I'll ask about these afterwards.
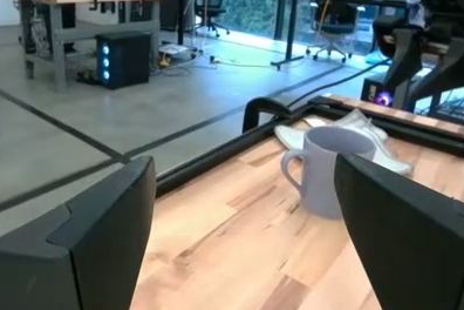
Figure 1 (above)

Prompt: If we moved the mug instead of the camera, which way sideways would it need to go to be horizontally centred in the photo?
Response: left

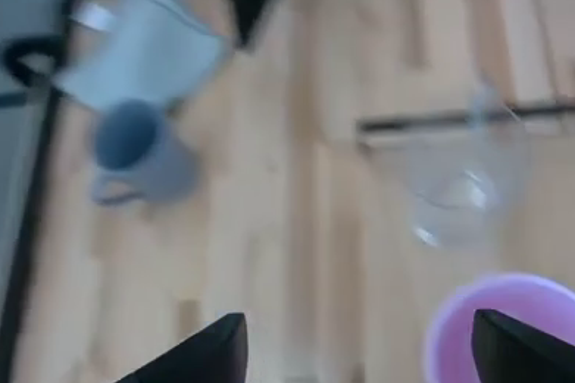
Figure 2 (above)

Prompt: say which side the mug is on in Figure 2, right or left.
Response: left

